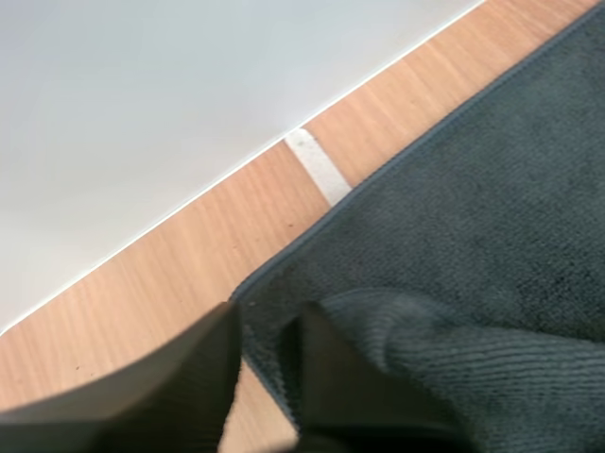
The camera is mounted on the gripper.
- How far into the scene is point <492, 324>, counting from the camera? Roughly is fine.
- Roughly 135 millimeters
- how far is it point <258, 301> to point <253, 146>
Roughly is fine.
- Roughly 69 millimeters
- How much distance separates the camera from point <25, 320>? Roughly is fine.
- Roughly 180 millimeters
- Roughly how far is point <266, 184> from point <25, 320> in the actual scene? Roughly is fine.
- Roughly 139 millimeters
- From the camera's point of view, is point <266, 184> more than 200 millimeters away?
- Nope
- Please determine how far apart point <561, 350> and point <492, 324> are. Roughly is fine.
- Roughly 27 millimeters
